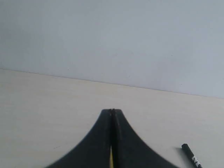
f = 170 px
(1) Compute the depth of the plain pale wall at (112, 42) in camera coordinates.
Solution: Looking through the camera, the plain pale wall at (112, 42) is about 633 millimetres away.
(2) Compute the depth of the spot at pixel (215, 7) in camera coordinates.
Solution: Looking through the camera, the spot at pixel (215, 7) is about 621 millimetres away.
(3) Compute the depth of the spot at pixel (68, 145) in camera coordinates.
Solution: Looking through the camera, the spot at pixel (68, 145) is about 380 millimetres away.
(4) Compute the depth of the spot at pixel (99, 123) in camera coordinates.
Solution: Looking through the camera, the spot at pixel (99, 123) is about 93 millimetres away.
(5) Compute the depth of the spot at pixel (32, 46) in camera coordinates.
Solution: Looking through the camera, the spot at pixel (32, 46) is about 608 millimetres away.
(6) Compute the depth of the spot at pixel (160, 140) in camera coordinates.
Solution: Looking through the camera, the spot at pixel (160, 140) is about 452 millimetres away.
